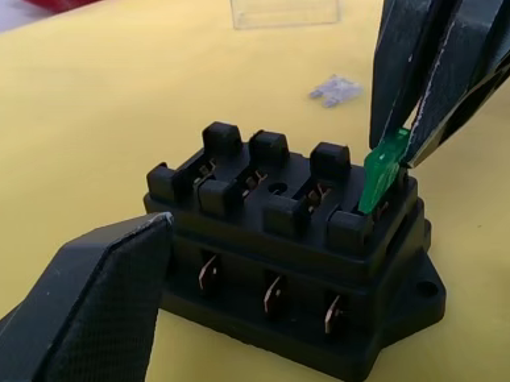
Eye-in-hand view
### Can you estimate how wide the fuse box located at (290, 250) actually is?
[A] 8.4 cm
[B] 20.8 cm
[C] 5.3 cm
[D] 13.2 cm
[C] 5.3 cm

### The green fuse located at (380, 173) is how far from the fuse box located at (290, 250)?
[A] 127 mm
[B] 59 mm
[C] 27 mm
[C] 27 mm

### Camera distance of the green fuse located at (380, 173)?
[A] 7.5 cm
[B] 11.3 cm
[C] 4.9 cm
[B] 11.3 cm

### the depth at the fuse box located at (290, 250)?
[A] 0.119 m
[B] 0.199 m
[A] 0.119 m

